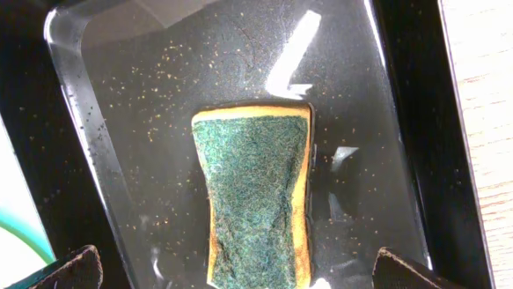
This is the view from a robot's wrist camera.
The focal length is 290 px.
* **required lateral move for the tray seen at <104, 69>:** Left
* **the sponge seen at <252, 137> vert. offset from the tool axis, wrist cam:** Up 2.8 centimetres
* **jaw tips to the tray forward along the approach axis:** 9.4 centimetres
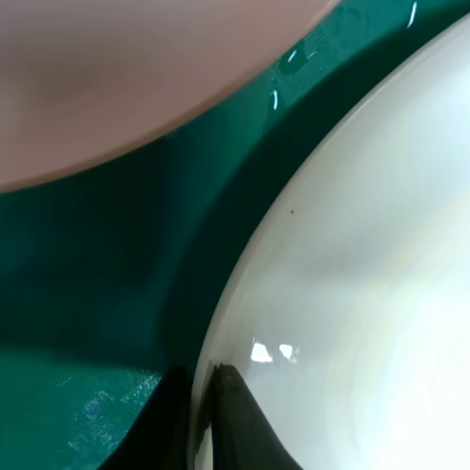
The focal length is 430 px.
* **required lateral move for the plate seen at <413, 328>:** Right
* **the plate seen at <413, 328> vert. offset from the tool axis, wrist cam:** Up 0.8 centimetres
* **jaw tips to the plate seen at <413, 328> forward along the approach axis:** 1.1 centimetres
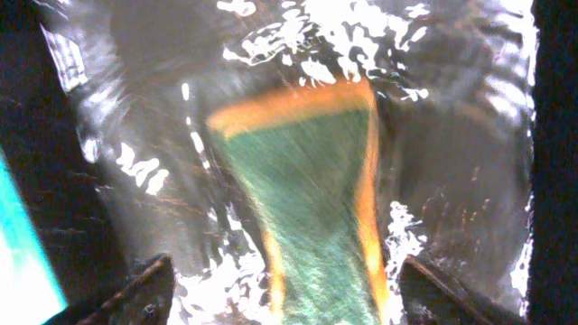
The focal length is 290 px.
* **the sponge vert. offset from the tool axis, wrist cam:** Up 3.1 centimetres
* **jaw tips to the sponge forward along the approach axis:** 3.8 centimetres
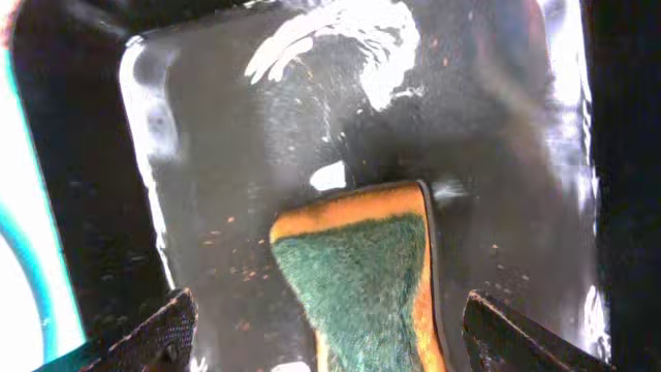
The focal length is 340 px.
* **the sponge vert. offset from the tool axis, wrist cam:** Up 0.8 centimetres
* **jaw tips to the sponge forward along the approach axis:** 2.0 centimetres
